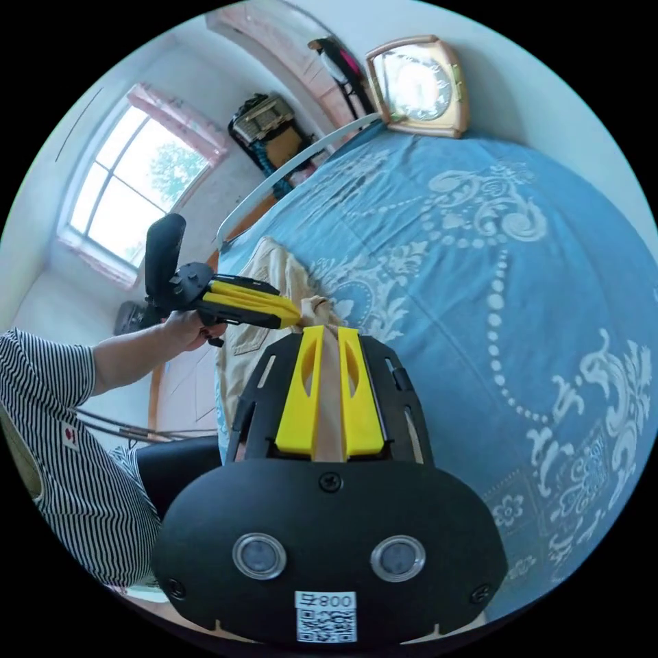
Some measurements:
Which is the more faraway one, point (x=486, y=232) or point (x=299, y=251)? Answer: Point (x=299, y=251).
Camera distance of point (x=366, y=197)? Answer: About 48.9 centimeters.
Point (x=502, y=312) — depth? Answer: About 22.2 centimeters.
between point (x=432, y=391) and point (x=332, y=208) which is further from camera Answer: Point (x=332, y=208).
